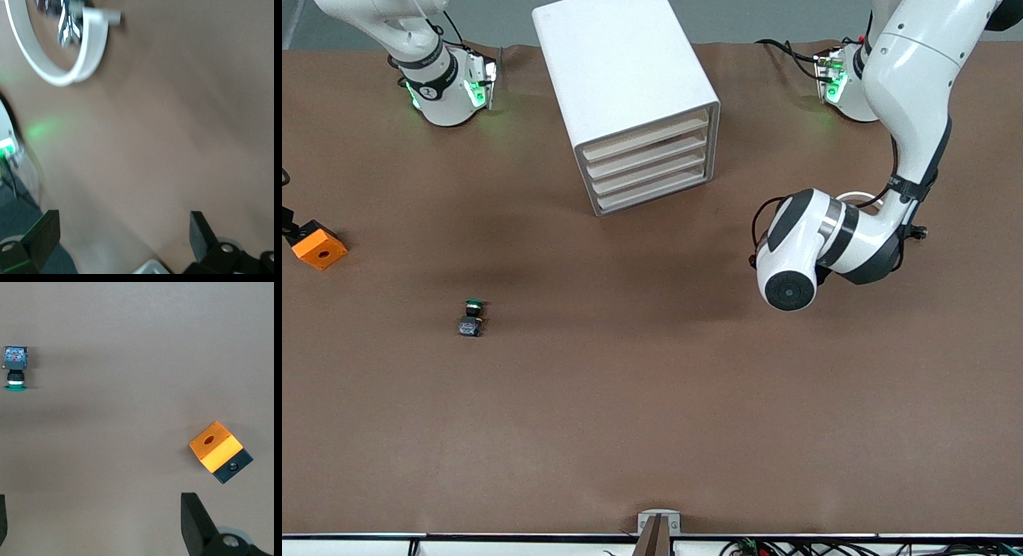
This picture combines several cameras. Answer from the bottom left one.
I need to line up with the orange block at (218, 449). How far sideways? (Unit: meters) 0.196 to the right
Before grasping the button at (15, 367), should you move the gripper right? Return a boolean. false
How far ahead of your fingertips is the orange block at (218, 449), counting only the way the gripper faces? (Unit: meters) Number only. 0.339
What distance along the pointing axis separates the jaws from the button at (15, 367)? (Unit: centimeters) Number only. 36.1
